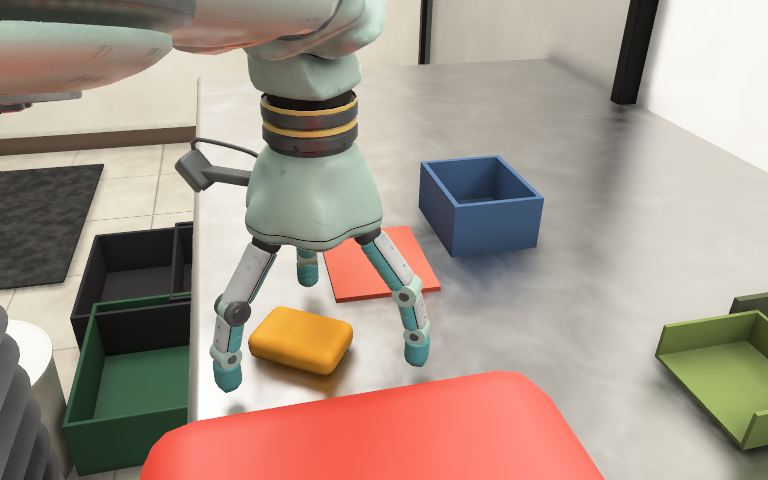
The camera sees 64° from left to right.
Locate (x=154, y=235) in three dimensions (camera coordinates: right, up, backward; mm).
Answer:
(-765, 15, -2065)

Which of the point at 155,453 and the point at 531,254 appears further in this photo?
the point at 531,254

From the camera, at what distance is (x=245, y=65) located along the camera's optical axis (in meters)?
3.064

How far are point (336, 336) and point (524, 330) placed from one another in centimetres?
15.6

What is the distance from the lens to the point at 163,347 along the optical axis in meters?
1.758

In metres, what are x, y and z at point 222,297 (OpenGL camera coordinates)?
(-0.104, -0.037, -0.399)

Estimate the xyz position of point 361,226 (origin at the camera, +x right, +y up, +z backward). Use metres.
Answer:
(-0.014, 0.009, -0.395)

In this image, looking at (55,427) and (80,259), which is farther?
(80,259)

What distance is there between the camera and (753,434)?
1.270 ft

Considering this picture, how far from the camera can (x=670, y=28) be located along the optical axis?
3.108ft

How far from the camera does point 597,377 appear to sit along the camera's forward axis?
0.459m

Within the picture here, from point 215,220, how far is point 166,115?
2.662 metres

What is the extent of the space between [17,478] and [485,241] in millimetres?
494

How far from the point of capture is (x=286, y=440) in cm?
23.7

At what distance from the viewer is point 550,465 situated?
0.229 m

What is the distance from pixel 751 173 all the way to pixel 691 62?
0.914ft

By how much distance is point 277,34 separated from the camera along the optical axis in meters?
0.162

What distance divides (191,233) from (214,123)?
125.1cm

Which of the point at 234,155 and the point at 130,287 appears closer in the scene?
the point at 234,155

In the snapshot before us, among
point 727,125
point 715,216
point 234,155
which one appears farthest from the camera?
point 727,125

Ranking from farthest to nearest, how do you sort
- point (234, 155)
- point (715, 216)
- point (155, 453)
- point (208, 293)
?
1. point (234, 155)
2. point (715, 216)
3. point (208, 293)
4. point (155, 453)

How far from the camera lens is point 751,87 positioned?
1039mm

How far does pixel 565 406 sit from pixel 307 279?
0.229m
